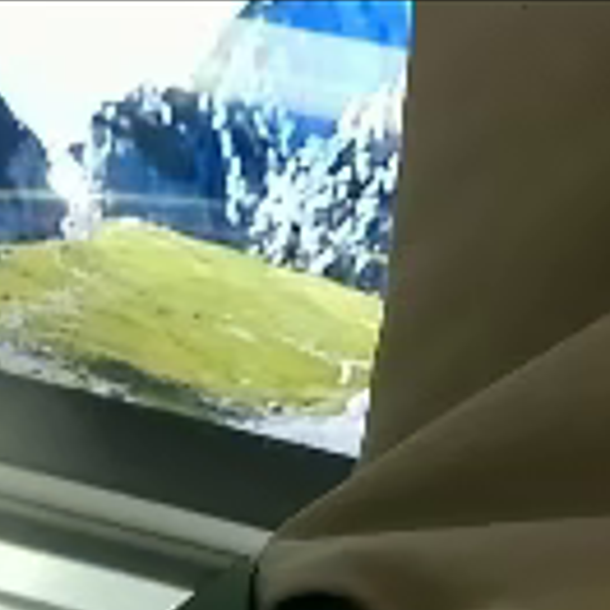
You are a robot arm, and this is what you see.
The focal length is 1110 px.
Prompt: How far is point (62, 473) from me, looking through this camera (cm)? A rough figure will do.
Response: 34 cm

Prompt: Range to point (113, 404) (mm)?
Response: 325 mm

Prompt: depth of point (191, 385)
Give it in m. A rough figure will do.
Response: 0.32 m

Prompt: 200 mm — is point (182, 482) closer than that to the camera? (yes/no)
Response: no

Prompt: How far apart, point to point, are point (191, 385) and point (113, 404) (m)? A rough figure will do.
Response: 0.03 m

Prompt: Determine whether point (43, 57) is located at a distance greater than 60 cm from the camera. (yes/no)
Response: no

